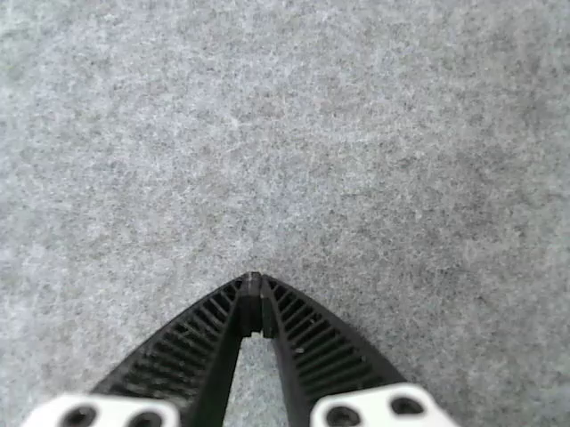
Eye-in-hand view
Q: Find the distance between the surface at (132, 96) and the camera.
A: Roughly 14.7 centimeters
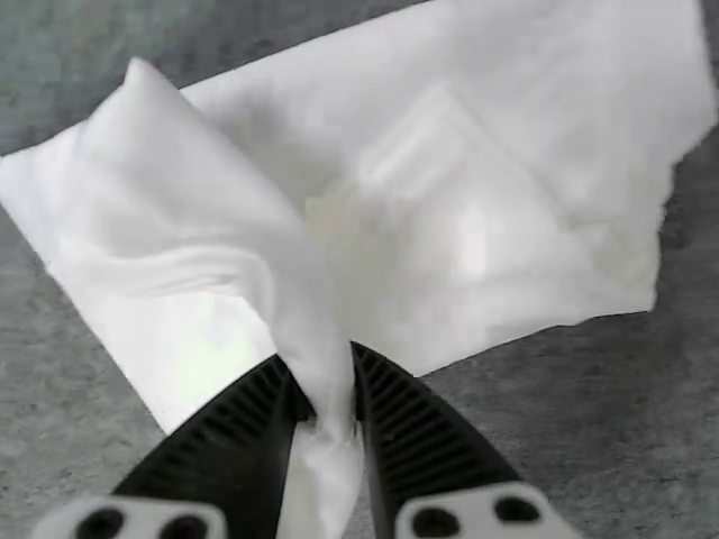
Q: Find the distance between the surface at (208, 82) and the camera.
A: Roughly 15.6 centimeters
